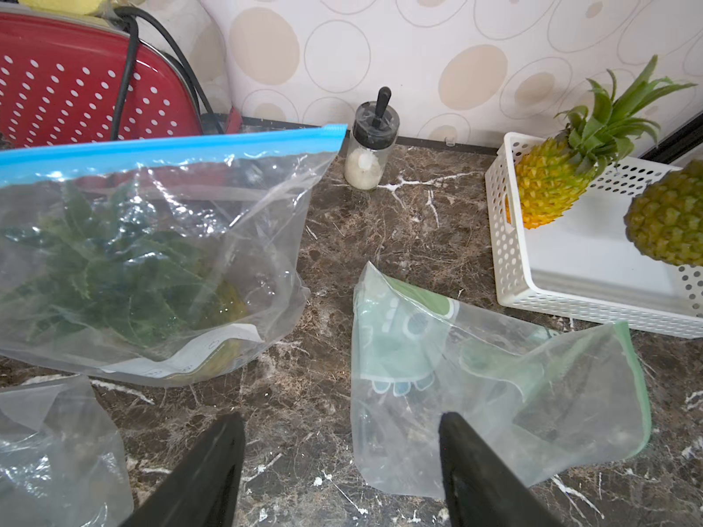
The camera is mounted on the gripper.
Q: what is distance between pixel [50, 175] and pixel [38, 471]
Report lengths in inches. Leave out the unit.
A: 9.2
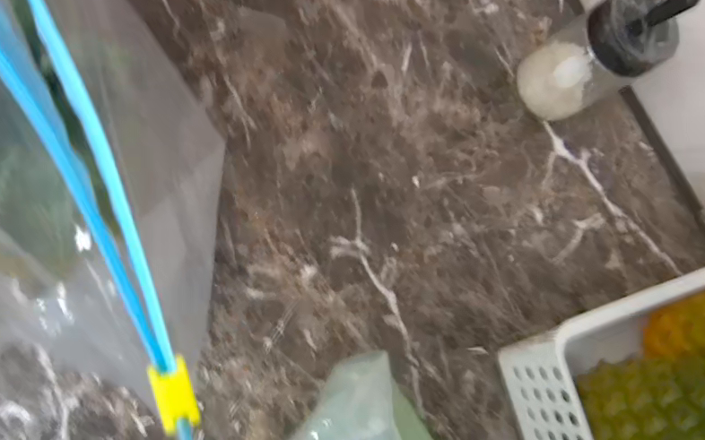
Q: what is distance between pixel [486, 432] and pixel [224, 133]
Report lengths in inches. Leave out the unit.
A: 11.7
